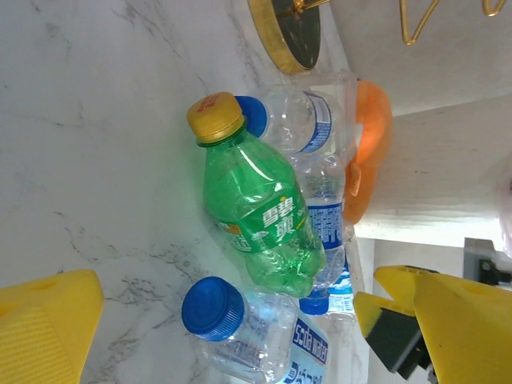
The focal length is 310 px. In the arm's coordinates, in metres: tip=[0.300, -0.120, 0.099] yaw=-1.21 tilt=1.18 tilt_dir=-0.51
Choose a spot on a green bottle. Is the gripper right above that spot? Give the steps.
Green bottle: pixel (261, 216)
Going straight down, the gripper lands at: (81, 266)
Gap right in the picture ≈ 0.081 m
Gap up in the picture ≈ 0.025 m
Picture right, in the arm's axes = (cos(yaw), sin(yaw)) = (cos(-1.21), sin(-1.21)) = (0.353, -0.936)
Picture up, in the arm's axes = (-sin(yaw), cos(yaw)) = (0.936, 0.353)
Move = gap right × picture right + gap up × picture up = 0.081 × (0.353, -0.936) + 0.025 × (0.936, 0.353) = (0.052, -0.067) m
Target = tip + move = (0.300, -0.120) + (0.052, -0.067) = (0.352, -0.187) m
Length of the move = √(0.052² + (-0.067)²) = 0.085 m
Lined up (within 0.02 m)? 0.085 ≥ 0.02, so no
